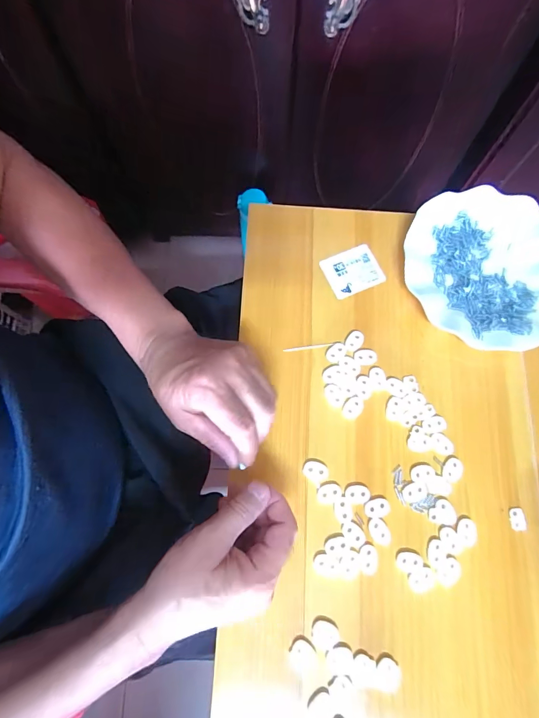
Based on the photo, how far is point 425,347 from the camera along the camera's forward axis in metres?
0.39

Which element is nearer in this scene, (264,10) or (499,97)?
(264,10)

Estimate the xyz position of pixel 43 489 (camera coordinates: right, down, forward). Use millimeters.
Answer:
(-172, 101, 277)

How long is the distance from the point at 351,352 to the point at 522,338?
0.17 meters

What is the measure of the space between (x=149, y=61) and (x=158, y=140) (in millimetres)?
134

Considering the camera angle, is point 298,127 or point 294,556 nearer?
point 294,556

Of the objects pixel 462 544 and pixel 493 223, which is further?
pixel 493 223

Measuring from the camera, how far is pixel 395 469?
34.8 centimetres

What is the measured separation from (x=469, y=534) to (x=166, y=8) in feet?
2.37

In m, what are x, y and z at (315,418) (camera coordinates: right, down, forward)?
(0.046, 0.061, 0.363)

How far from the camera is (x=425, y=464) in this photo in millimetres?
348

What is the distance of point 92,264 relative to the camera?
1.086 ft

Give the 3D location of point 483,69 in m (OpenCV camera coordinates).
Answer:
(0.315, -0.423, 0.560)

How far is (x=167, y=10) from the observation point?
1.690 ft

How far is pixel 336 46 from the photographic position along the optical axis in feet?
1.79

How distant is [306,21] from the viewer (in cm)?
51.9

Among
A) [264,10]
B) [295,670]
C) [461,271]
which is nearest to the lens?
[295,670]

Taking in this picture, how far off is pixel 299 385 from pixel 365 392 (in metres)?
0.07

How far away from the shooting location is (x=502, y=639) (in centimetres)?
30.9

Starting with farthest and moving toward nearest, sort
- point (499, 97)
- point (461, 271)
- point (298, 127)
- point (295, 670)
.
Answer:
1. point (298, 127)
2. point (499, 97)
3. point (461, 271)
4. point (295, 670)

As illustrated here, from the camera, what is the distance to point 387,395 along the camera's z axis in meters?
0.37

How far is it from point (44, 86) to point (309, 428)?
65.4cm

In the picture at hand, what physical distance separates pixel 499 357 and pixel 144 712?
1.03 metres
